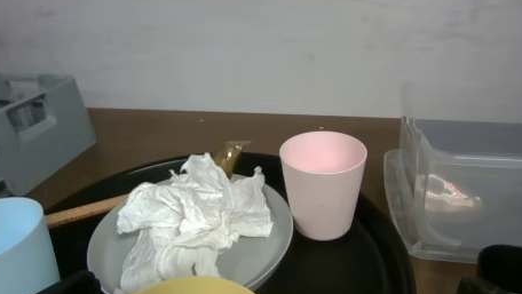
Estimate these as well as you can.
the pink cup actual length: 0.102 m
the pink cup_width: 0.063 m
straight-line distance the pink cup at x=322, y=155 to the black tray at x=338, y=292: 0.130 m
